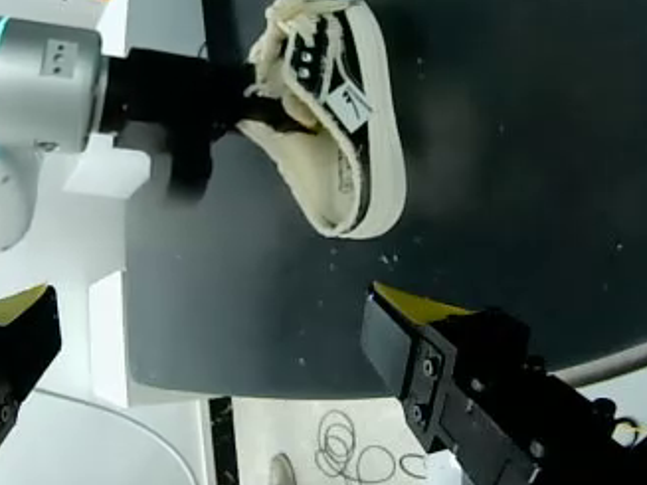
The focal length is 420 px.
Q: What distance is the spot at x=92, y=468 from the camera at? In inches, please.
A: 52.6 in
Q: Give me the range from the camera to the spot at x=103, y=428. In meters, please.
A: 1.411 m
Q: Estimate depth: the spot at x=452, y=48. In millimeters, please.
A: 295 mm
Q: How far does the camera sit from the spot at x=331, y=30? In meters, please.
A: 0.296 m
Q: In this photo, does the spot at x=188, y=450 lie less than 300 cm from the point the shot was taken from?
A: yes
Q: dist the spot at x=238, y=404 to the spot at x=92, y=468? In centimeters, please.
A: 69.7 cm
